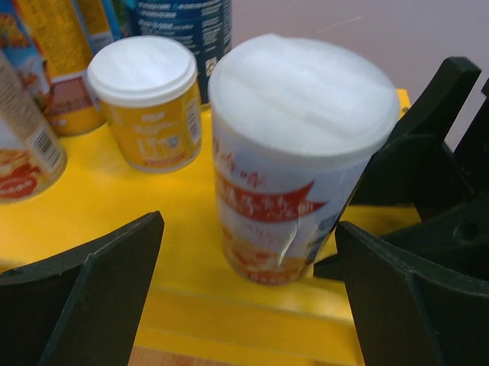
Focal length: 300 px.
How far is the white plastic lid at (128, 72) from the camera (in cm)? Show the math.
Real size ≈ 6.5 cm
Edges: (88, 77), (195, 65)
Size in the image = √((195 − 88)² + (77 − 65)²) = 108 px
Distance = focal length × real size ÷ size in the image = 300 × 6.5 ÷ 108 = 18.1 cm
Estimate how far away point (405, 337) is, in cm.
8.2
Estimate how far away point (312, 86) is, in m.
0.10
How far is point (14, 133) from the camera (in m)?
0.17
